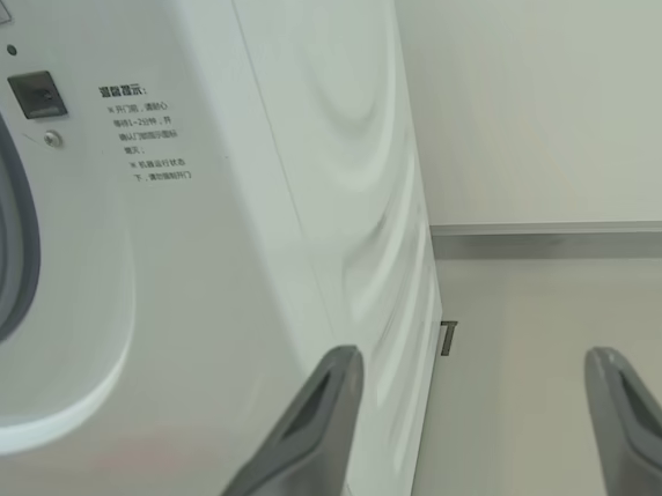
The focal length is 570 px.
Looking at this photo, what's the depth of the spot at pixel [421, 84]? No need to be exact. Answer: 0.86 meters
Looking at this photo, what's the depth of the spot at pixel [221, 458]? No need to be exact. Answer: 0.41 meters
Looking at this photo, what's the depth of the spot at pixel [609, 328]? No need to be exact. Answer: 0.76 meters
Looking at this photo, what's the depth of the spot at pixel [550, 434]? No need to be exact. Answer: 0.62 meters
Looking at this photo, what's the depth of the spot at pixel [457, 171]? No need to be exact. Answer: 0.90 meters
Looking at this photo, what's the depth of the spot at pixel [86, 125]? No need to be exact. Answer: 0.31 meters
